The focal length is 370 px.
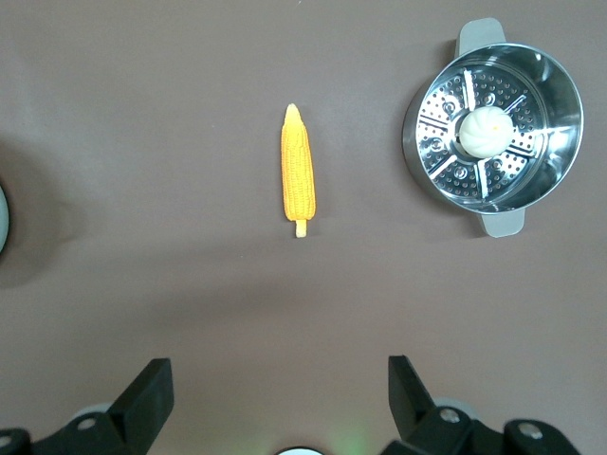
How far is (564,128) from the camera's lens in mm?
535

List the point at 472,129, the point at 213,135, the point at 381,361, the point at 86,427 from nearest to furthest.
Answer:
the point at 86,427, the point at 472,129, the point at 213,135, the point at 381,361

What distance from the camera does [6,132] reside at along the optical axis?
0.591m

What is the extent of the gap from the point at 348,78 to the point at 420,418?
0.549 meters

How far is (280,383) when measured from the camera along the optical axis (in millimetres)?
653

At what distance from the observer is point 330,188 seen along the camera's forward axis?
0.602 meters

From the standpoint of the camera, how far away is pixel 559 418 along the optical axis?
660mm

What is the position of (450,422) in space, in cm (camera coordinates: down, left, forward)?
(5.3, -4.0, 10.1)

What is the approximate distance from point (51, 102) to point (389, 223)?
0.580 meters

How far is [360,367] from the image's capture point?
0.648 meters

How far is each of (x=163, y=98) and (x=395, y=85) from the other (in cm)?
36.8

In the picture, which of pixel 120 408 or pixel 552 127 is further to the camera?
pixel 552 127

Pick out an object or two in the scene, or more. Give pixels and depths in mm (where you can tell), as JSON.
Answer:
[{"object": "corn", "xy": [297, 172], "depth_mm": 564}, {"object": "steamer", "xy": [439, 175]}]

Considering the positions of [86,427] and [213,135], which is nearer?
[86,427]

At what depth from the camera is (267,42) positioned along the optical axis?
0.567 meters

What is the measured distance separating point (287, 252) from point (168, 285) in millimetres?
214

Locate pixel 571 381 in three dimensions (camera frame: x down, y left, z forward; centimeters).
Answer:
(27.2, -47.4, 64.9)

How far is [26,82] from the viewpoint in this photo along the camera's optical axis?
0.579 metres
